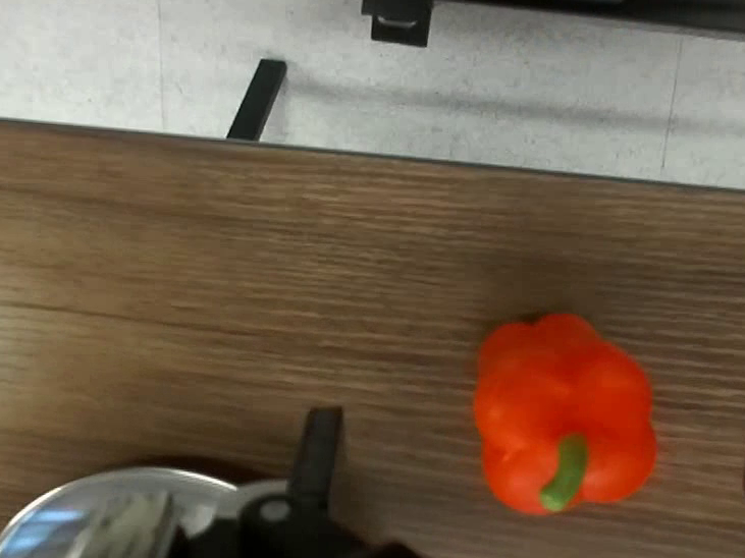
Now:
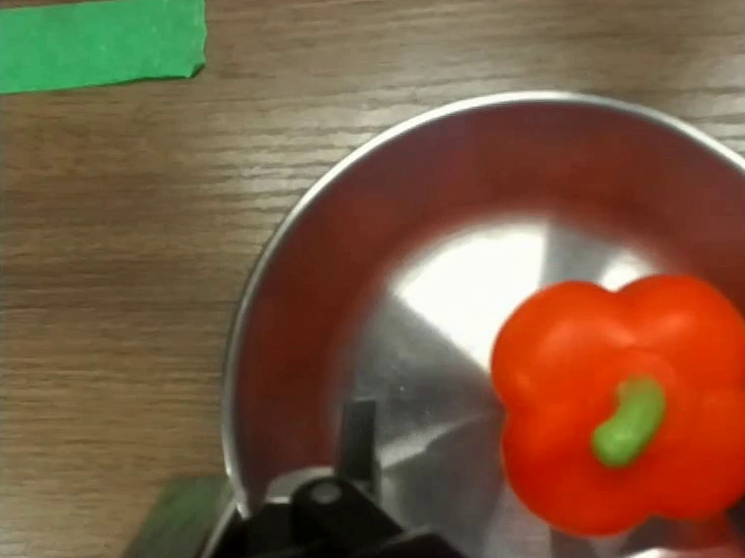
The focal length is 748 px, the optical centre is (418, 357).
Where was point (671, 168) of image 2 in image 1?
hidden
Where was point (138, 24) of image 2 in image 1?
out of view
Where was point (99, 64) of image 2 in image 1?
out of view
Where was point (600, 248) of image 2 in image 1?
hidden
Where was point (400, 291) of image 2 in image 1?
hidden
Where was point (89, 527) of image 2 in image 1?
out of view
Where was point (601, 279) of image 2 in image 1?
hidden
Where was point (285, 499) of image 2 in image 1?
on the gripper
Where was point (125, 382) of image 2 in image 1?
out of view
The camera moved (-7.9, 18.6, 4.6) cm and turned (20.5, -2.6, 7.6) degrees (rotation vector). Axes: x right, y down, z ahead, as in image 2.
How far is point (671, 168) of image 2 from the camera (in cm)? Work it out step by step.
Same point in image 1: hidden, so can't triangulate
Estimated depth ≈ 16.7 cm
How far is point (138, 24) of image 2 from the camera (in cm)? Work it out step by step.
Same point in image 1: out of view, so can't triangulate
Estimated depth ≈ 20.2 cm
